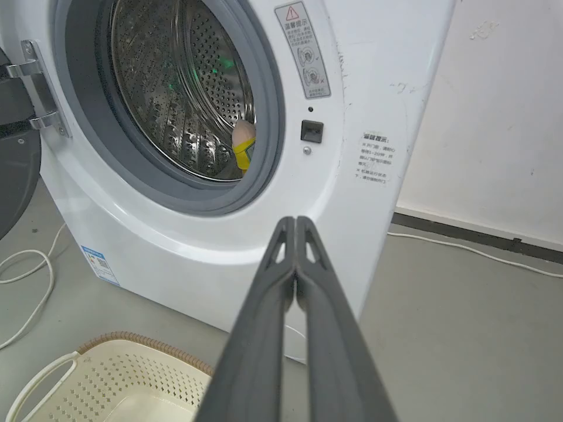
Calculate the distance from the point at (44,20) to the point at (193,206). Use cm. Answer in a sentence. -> The vector from the point at (44,20) to the point at (193,206) has a length of 30cm.
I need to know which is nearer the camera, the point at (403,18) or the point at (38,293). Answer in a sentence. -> Of the point at (403,18) and the point at (38,293), the lower depth value goes to the point at (403,18).
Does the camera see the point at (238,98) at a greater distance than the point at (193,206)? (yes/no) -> yes
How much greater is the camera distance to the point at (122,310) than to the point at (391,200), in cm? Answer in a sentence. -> The point at (122,310) is farther from the camera than the point at (391,200) by 39cm.
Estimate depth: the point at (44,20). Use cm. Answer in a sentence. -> The scene depth at the point at (44,20) is 35cm.
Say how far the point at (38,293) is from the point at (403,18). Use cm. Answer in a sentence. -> The distance of the point at (38,293) from the point at (403,18) is about 93cm.
